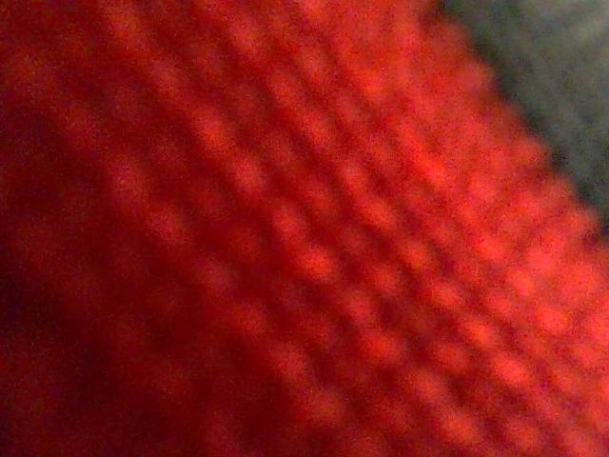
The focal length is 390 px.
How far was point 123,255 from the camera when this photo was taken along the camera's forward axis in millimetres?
28

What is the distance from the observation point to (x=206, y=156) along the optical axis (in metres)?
0.03

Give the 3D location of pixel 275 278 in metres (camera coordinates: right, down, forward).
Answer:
(-0.003, 0.005, 0.033)

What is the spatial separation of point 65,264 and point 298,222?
17 mm

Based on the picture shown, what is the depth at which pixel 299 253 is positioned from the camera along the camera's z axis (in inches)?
1.22

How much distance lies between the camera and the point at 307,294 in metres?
0.03

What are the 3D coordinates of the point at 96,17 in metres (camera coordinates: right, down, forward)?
(-0.015, -0.015, 0.027)

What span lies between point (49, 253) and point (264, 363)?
19 millimetres

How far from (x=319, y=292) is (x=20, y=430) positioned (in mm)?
25

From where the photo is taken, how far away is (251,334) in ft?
0.11

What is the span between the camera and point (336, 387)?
0.115ft

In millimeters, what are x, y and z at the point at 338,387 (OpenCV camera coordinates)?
(3, 15, 35)

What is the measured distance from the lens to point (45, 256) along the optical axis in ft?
0.09

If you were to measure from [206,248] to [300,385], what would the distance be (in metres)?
0.02

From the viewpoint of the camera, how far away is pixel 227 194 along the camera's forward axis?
3.0 cm

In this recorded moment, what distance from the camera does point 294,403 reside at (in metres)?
0.03
